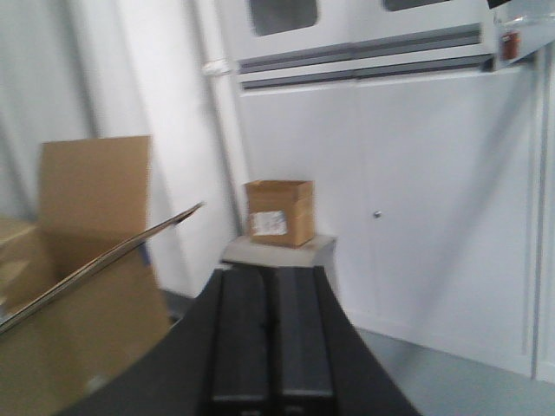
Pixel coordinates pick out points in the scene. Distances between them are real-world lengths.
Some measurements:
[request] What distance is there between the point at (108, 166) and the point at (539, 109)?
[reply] 971 mm.
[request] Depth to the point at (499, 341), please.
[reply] 1244 mm.
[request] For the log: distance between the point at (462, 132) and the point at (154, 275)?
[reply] 809 mm.
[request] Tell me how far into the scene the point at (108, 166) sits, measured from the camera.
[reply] 974 mm.
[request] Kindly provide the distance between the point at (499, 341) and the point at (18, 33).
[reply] 1604 mm.
